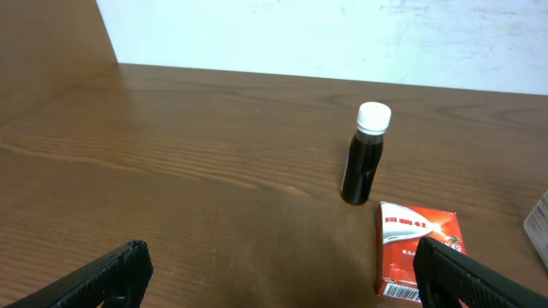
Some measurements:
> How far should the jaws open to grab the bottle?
3.1 centimeters
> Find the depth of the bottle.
25.1 centimeters
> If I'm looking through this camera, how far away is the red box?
25.7 centimeters
